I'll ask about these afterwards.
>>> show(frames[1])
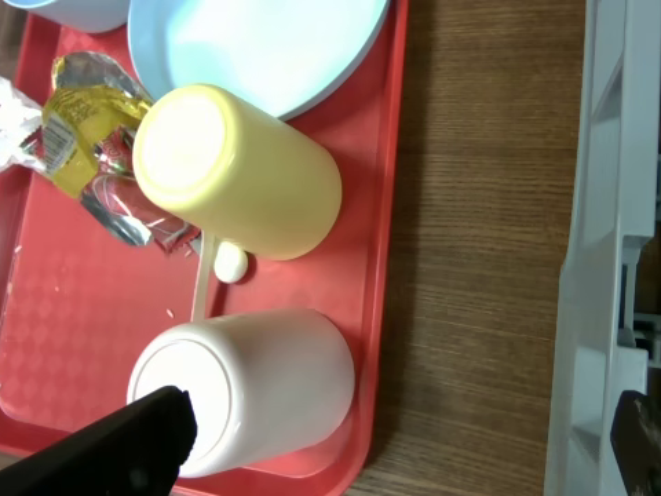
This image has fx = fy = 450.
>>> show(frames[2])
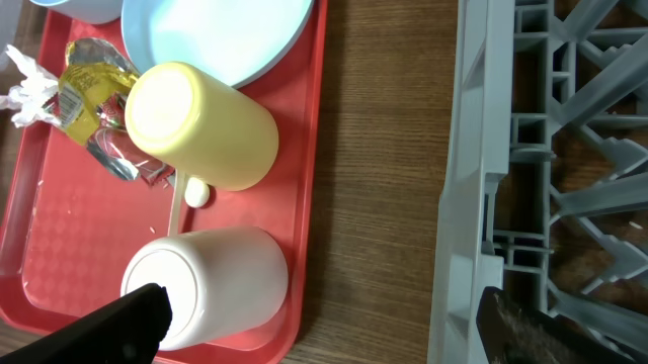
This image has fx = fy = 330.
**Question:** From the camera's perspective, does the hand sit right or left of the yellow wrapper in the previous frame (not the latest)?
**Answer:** Right.

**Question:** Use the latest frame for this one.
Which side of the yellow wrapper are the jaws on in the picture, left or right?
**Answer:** Right.

